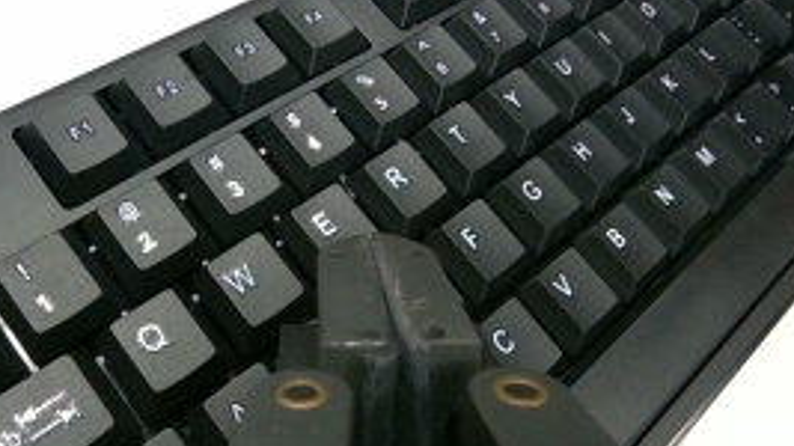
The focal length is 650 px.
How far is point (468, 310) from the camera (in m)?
0.124
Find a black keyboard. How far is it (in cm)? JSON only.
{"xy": [599, 87], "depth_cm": 15.3}
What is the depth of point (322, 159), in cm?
12.6
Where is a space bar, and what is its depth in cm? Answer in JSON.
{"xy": [661, 349], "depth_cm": 12.9}
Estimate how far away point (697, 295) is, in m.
0.136
